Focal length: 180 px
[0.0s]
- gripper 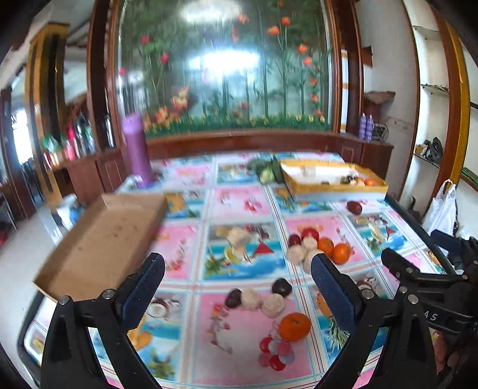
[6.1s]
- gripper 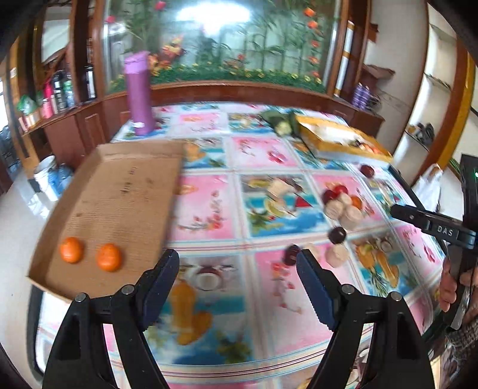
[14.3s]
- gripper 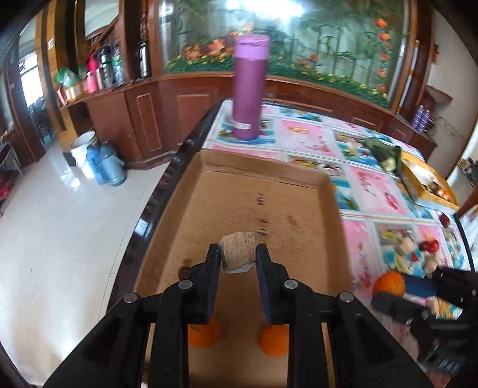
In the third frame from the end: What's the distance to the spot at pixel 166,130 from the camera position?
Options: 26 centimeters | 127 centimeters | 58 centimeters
127 centimeters
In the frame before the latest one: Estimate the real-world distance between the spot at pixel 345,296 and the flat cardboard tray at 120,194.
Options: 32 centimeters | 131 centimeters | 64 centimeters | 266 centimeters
32 centimeters
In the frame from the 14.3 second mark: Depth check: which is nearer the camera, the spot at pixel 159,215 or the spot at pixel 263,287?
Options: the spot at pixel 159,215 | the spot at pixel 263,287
the spot at pixel 263,287
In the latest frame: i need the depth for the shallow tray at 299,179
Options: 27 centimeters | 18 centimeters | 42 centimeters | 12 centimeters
27 centimeters
